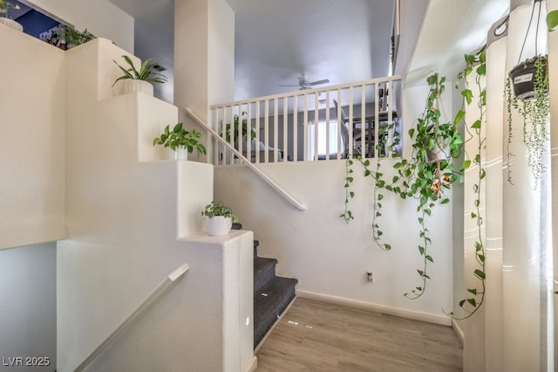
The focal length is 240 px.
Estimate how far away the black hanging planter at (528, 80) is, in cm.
88.6
